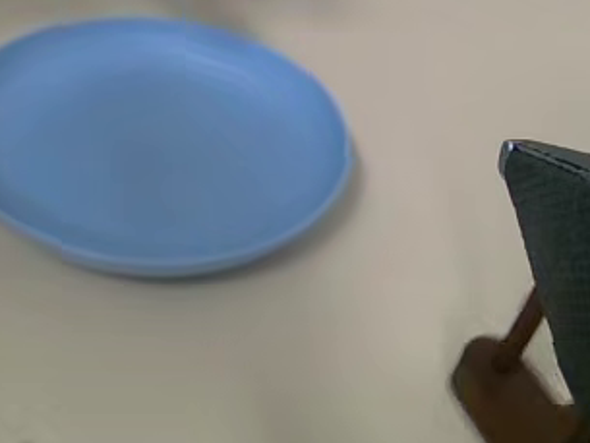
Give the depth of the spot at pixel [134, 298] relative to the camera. About 284 mm.
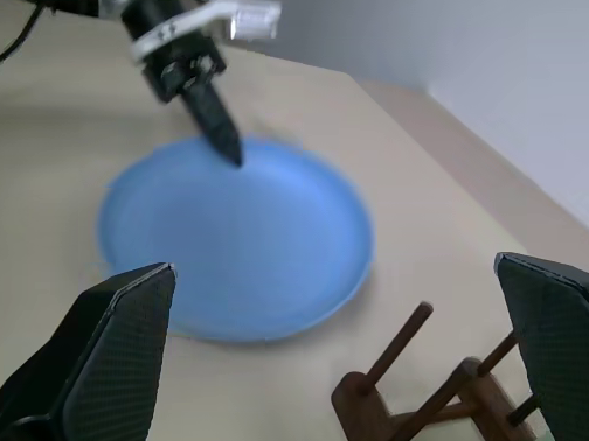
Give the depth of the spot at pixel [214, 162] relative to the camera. About 392 mm.
